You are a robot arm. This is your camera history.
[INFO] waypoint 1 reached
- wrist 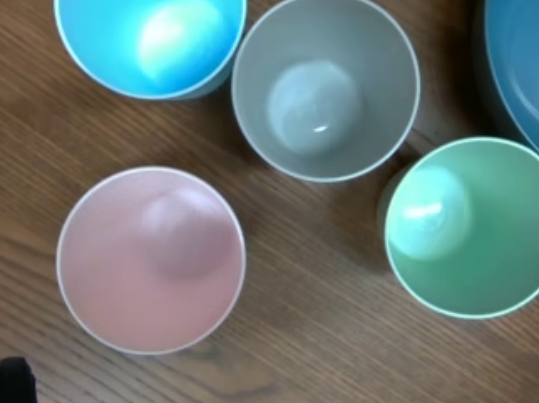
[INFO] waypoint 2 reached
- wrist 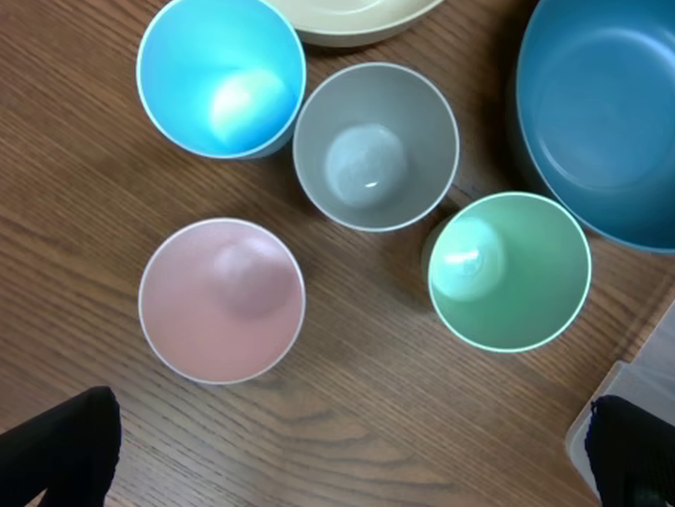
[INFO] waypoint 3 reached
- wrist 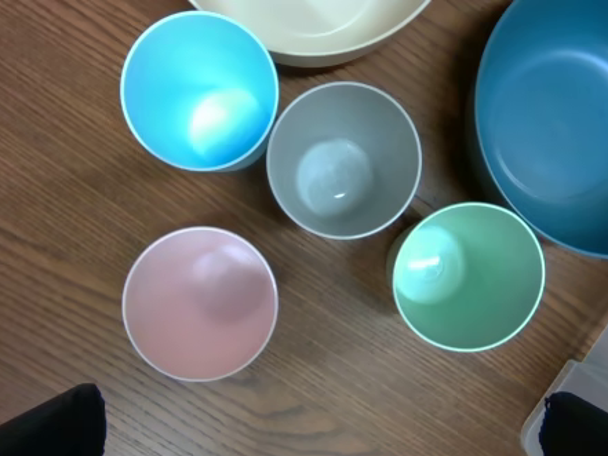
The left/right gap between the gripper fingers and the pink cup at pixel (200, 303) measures 8.3 cm to the left.
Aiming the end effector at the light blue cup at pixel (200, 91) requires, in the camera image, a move up.
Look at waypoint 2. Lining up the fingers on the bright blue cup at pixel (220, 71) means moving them 8.2 cm to the left and 3.9 cm up.
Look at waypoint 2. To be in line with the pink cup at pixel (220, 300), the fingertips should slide 8.4 cm to the left.
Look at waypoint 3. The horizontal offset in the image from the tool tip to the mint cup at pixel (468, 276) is 9.5 cm to the right.
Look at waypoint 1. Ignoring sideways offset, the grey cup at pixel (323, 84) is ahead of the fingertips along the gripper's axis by 22.6 cm.
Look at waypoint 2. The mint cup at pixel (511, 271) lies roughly 22.6 cm from the fingertips.
